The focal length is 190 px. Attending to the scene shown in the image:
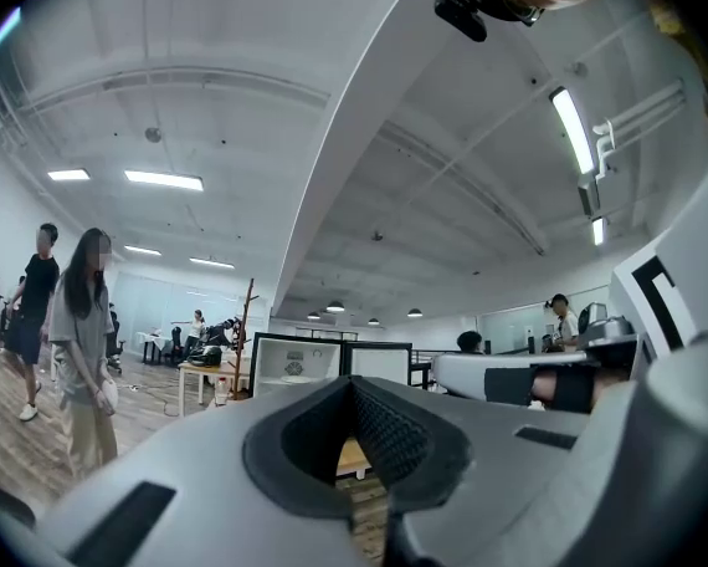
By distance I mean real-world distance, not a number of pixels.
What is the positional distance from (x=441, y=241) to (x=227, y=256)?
19.166 ft

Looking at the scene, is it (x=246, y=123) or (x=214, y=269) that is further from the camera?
(x=214, y=269)

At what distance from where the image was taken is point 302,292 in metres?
6.029

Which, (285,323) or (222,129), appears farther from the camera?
(285,323)

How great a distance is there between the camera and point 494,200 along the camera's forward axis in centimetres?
243.3

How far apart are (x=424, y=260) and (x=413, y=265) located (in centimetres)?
37.9

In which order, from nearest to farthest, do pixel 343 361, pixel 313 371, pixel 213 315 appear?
pixel 343 361 → pixel 313 371 → pixel 213 315

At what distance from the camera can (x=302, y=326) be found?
223.90 inches

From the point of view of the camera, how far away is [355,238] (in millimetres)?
4037

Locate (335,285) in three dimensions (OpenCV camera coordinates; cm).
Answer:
(-61.2, 6.3, 634.3)

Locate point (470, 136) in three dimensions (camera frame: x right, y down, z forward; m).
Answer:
(1.356, -1.703, 1.658)

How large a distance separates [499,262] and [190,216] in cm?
810.8

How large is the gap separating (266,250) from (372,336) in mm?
4425

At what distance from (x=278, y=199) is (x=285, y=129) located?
1374mm

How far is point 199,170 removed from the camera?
2.220 m

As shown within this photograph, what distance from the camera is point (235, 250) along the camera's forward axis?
4.770m

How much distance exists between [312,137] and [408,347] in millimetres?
2565

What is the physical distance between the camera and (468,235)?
3.718 m

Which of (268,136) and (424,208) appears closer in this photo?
(268,136)

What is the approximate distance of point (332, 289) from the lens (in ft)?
21.637

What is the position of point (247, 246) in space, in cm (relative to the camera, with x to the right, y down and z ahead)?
(-286.5, -100.8, 459.3)

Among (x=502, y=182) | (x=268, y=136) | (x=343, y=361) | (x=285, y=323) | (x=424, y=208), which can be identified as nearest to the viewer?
(x=343, y=361)

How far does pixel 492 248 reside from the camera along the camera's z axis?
13.355 feet
